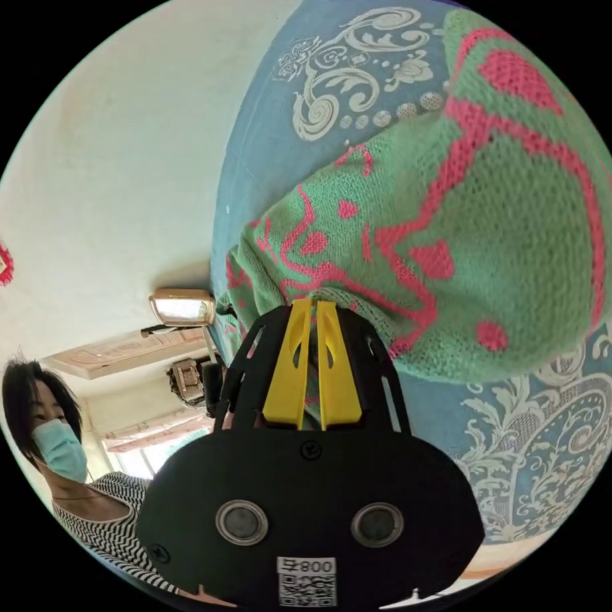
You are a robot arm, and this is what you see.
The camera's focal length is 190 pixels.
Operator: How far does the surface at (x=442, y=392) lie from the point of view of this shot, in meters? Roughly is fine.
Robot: I'd say 0.11 m.
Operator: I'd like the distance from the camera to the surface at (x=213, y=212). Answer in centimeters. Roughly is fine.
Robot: I'd estimate 55 cm.
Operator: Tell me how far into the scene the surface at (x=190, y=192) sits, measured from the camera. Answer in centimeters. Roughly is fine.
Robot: The camera is 44 cm from the surface at (x=190, y=192).
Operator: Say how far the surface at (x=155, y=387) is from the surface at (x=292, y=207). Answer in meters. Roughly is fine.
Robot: Straight line: 3.66 m.
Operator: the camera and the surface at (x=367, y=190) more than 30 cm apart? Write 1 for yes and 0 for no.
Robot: 0
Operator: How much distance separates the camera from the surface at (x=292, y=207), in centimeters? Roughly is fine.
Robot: Roughly 18 cm from the viewpoint.
